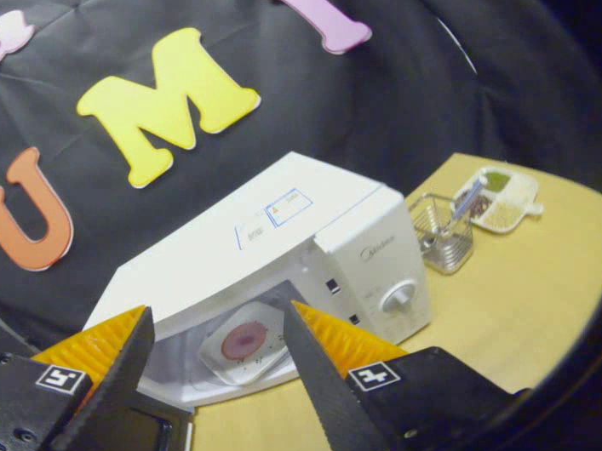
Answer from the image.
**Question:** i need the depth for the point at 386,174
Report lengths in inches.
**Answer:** 28.1

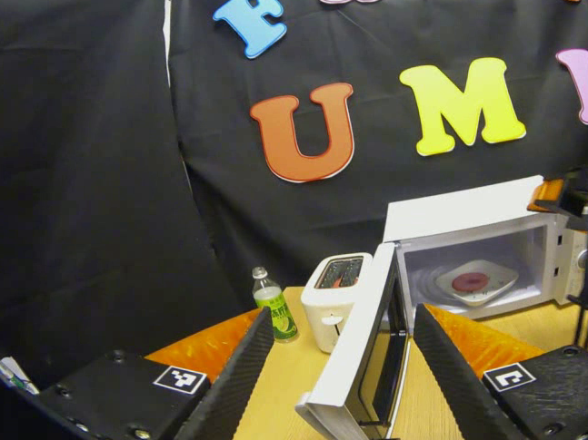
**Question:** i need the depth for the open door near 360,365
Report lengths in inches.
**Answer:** 8.1

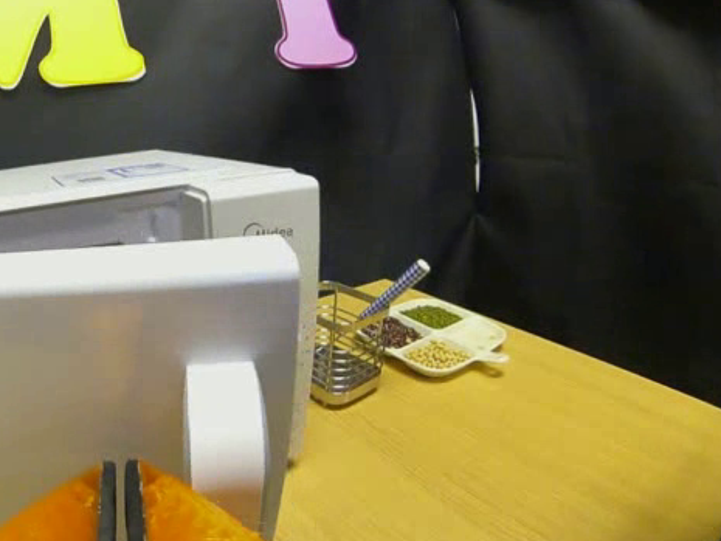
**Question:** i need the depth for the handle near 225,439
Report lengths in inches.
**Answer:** 4.9

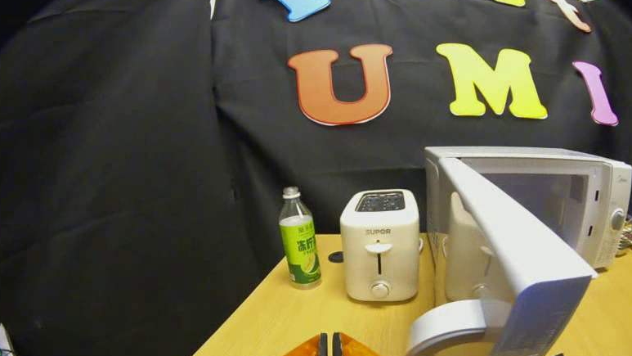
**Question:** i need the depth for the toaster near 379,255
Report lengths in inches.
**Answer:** 13.5

